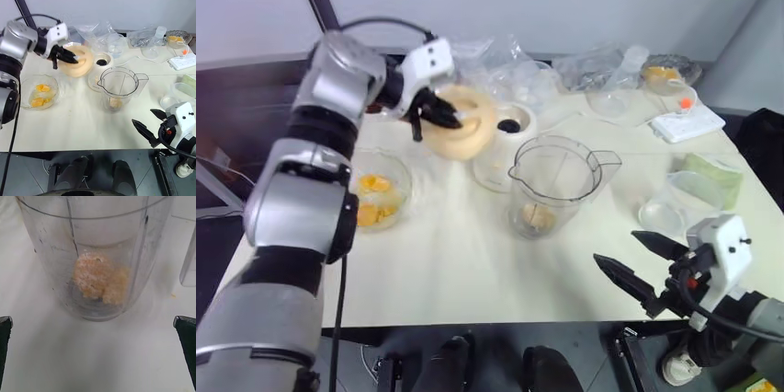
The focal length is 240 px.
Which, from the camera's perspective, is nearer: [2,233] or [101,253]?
[101,253]

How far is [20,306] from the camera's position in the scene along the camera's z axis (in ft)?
0.991

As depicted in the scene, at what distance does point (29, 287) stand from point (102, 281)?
0.446ft

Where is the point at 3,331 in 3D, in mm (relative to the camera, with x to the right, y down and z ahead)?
(-36, 14, 88)

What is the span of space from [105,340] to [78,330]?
0.110 ft

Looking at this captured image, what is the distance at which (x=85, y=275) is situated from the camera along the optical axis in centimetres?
21.8

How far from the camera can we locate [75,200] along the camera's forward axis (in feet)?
0.434

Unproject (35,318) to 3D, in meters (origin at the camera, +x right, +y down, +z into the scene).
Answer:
(-0.076, 0.031, 0.289)

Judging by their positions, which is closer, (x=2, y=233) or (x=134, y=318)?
(x=134, y=318)

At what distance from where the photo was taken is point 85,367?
0.247 metres

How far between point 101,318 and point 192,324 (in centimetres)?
19.3

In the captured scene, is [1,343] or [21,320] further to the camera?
[21,320]

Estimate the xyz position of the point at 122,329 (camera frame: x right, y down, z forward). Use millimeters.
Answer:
(28, 41, 273)

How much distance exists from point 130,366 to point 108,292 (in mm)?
79

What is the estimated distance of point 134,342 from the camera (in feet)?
0.860

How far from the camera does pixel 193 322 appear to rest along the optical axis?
0.091m

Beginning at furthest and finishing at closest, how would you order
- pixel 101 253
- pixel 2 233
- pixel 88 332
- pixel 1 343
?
pixel 2 233 → pixel 88 332 → pixel 101 253 → pixel 1 343

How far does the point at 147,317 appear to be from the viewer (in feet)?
0.920

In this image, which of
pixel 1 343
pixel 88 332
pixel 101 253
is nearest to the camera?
pixel 1 343

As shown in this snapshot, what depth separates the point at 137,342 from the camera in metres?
0.262

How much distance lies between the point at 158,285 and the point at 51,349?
15.2 cm

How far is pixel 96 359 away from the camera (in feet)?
0.828
